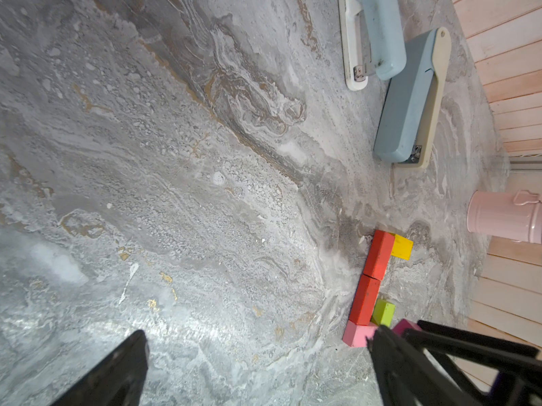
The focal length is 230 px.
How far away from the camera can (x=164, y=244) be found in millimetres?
162

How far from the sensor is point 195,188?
0.558 feet

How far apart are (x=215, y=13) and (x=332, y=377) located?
0.389m

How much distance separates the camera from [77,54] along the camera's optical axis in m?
0.124

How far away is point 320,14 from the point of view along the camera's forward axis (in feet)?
0.721

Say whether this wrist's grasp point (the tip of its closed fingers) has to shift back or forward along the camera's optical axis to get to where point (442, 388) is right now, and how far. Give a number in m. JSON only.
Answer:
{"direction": "back", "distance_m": 0.031}

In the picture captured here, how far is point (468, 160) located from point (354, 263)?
1.239 ft

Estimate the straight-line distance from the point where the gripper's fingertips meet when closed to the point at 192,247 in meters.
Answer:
0.100

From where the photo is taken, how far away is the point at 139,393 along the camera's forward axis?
0.082 m

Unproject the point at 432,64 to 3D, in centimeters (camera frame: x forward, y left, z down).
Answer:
(27.4, -18.4, -14.8)

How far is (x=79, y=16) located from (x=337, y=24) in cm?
21.6

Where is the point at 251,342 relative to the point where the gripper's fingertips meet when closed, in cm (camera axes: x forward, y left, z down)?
(12.3, 1.5, 7.4)

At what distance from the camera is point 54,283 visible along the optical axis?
0.421ft

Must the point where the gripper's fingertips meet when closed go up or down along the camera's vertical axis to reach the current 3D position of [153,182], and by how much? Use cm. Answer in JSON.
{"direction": "up", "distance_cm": 6.6}

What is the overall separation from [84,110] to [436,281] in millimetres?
586

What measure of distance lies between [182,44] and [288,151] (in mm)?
113

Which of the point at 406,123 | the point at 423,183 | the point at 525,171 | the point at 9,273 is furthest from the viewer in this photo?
the point at 525,171

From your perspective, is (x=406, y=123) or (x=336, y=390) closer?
(x=406, y=123)

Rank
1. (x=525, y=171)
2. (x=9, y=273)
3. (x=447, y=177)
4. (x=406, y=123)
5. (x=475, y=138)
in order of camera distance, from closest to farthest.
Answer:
(x=9, y=273)
(x=406, y=123)
(x=447, y=177)
(x=475, y=138)
(x=525, y=171)

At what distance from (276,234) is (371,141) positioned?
16.9 centimetres

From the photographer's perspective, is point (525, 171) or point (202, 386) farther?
point (525, 171)

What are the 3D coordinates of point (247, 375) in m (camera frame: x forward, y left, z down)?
(0.220, 0.023, 0.159)

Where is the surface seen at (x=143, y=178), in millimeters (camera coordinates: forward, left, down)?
(149, 86, -15)

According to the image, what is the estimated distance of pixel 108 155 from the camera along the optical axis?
5.41 inches

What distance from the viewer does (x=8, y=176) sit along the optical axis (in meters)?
0.113

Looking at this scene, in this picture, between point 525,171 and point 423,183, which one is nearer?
point 423,183

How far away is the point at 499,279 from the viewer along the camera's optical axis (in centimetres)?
65.6
